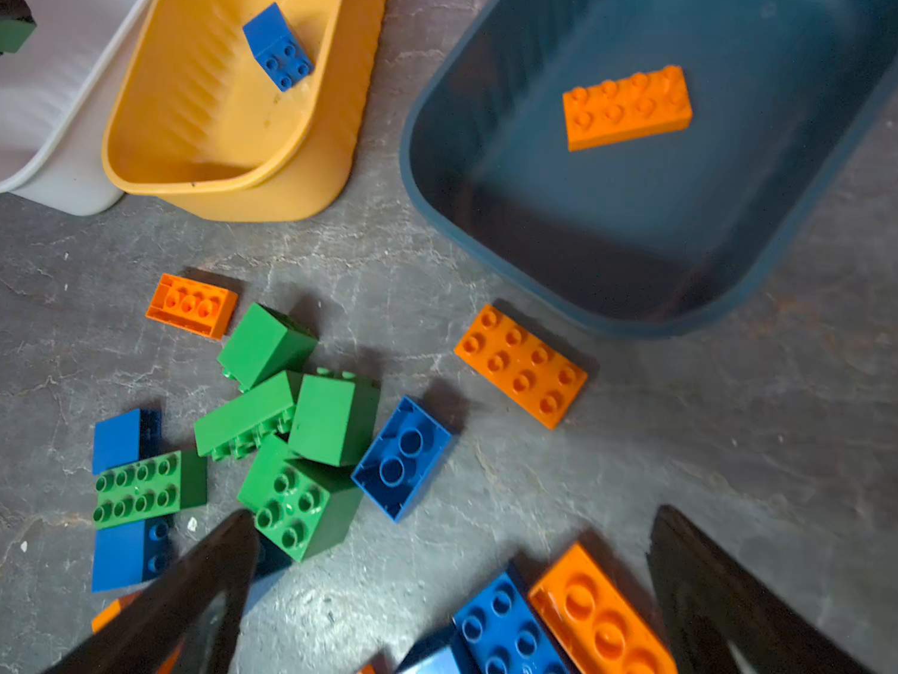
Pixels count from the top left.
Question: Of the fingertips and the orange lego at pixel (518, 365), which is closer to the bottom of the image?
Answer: The fingertips.

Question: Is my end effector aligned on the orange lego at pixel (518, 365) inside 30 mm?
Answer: No

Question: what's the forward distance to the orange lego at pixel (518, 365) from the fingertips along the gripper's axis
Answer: 4.4 in.

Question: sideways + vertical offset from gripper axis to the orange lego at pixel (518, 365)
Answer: Right by 1.5 in and down by 1.3 in.

